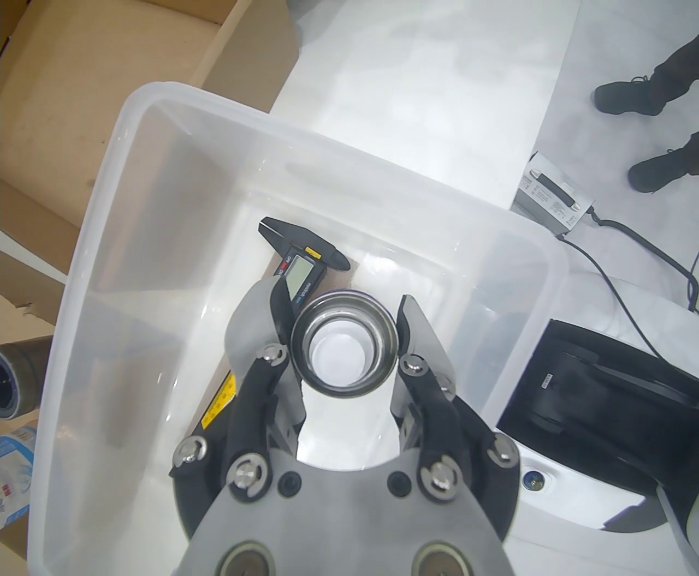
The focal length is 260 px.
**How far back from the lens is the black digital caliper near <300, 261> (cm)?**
18.4 cm.

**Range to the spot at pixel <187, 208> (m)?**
0.154 m.

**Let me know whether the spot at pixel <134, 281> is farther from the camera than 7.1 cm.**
Yes.

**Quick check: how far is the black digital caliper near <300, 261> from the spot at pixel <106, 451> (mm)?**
186 mm.

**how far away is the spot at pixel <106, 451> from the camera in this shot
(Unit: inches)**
6.5 in.

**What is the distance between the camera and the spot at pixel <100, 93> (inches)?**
8.0 in.

